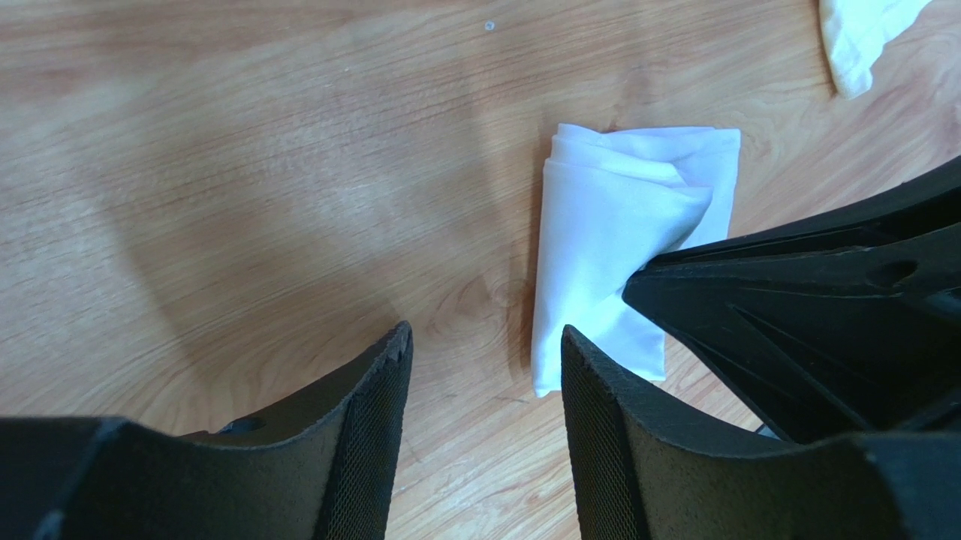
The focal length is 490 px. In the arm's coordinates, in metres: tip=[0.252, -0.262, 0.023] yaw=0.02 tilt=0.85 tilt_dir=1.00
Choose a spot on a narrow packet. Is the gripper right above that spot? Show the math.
Narrow packet: at (610, 226)
Where the gripper would land: (458, 322)
Error right in the image ≈ 0.045 m
Error up in the image ≈ 0.032 m
Image right, in the arm's axes = (cos(yaw), sin(yaw)) = (cos(0.02), sin(0.02)) = (1.000, 0.020)
Image up, in the arm's axes = (-sin(yaw), cos(yaw)) = (-0.020, 1.000)
Move = error right · image right + error up · image up = 0.045 · (1.000, 0.020) + 0.032 · (-0.020, 1.000) = (0.044, 0.033) m
New position = tip + move = (0.252, -0.262) + (0.044, 0.033) = (0.296, -0.229) m
Distance to move = √(0.044² + 0.033²) = 0.055 m
Lined up (within 0.02 m)? 0.055 ≥ 0.02, so no
